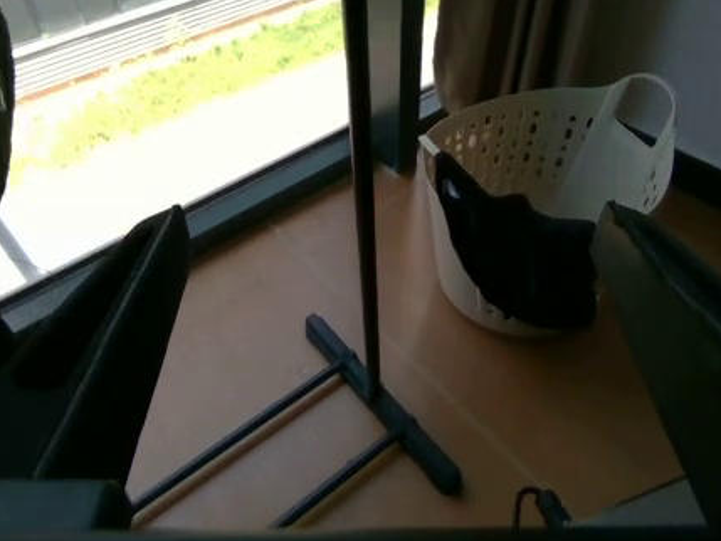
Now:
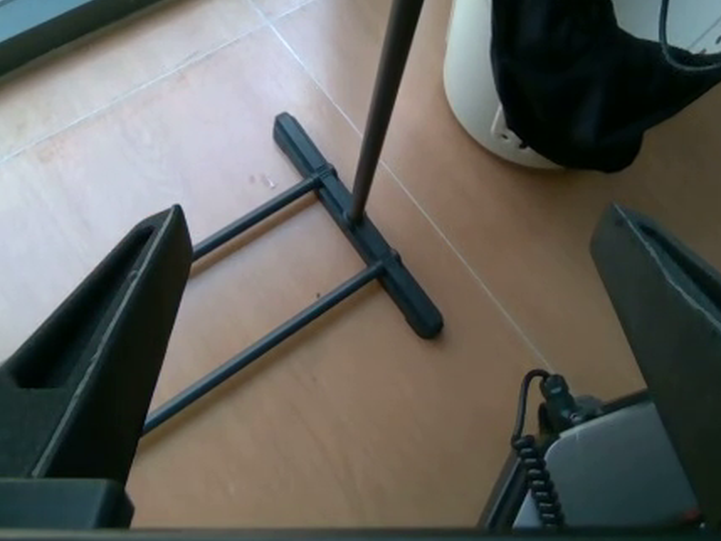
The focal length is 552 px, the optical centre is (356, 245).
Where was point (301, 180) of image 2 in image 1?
[329, 365]
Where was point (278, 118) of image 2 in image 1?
[308, 319]
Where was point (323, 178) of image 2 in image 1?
[346, 362]
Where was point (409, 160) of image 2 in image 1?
[418, 343]
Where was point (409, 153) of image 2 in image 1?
[417, 337]
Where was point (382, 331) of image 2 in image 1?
[407, 490]
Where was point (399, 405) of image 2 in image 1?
out of view
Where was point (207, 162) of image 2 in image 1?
[253, 359]
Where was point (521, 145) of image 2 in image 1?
[505, 316]
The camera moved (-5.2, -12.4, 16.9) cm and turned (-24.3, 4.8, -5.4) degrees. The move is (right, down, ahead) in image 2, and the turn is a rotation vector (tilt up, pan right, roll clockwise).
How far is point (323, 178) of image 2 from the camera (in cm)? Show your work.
Same point in image 1: (346, 362)
Lens distortion: small
With the camera's turn undone = (346, 362) rotated by (24.3, -4.8, 5.4) degrees = (299, 121)
Shift in y = 121 − 178 = -57 px
Pixels from centre = 121 − 245 = -124 px
Depth = (focal length × move down − pixels from centre × move ahead) / shift = (552 × (-12.4) − (-124) × 16.9) / (-57) = (-6844.8 − (-2095.6)) / (-57) = -4749.2 / (-57) = 83.3 cm
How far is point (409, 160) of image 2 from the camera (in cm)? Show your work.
Same point in image 1: (418, 343)
Lens distortion: small
With the camera's turn undone = (418, 343) rotated by (24.3, -4.8, 5.4) degrees = (373, 109)
Shift in y = 109 − 160 = -51 px
Pixels from centre = 109 − 245 = -136 px
Depth = (focal length × move down − pixels from centre × move ahead) / shift = (552 × (-12.4) − (-136) × 16.9) / (-51) = (-6844.8 − (-2298.4)) / (-51) = -4546.4 / (-51) = 89.1 cm
